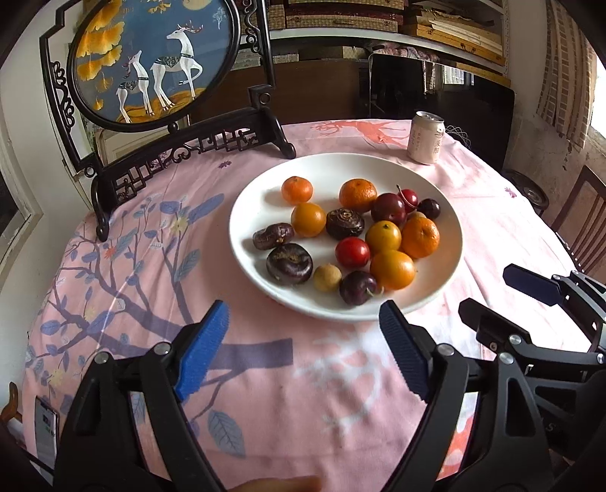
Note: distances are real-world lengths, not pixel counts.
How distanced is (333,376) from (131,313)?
0.220m

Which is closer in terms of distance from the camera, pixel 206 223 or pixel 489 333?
pixel 489 333

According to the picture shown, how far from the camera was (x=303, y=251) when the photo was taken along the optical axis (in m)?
0.212

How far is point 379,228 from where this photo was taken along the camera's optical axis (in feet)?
0.672

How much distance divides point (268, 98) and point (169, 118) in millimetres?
188

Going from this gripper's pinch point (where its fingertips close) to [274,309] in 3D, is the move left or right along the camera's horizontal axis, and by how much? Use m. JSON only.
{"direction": "left", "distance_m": 0.026}

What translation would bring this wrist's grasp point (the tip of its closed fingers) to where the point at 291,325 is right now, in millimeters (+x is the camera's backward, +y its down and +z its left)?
(-58, 38, 10)

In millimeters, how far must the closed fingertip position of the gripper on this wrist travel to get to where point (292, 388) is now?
82

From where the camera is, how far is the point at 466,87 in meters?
1.324

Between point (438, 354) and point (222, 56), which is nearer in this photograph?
point (438, 354)

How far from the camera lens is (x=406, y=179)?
11.48 inches

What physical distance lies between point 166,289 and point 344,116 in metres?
1.060

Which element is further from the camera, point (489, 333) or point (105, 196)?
point (105, 196)

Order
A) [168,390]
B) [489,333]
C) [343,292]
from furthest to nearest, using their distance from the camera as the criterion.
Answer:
[343,292] → [489,333] → [168,390]

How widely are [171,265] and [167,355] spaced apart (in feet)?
0.668

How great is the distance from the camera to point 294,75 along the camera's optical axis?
858mm

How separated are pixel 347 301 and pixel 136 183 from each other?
1.373ft

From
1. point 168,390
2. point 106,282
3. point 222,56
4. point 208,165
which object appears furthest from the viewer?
point 208,165

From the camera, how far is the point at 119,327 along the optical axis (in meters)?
0.185

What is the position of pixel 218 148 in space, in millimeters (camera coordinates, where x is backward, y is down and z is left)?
(-394, -173, 159)

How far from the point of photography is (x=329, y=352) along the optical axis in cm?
17.0

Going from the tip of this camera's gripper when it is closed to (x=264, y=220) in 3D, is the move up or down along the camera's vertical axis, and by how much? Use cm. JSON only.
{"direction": "up", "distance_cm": 5.7}

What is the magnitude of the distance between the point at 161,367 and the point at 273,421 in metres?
0.119

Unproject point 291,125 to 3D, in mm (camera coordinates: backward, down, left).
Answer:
(-529, -285, 28)

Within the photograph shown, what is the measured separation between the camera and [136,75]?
226 mm

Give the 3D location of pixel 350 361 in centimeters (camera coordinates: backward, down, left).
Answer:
(-16.4, 9.6, -3.8)

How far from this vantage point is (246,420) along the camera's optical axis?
0.437 ft
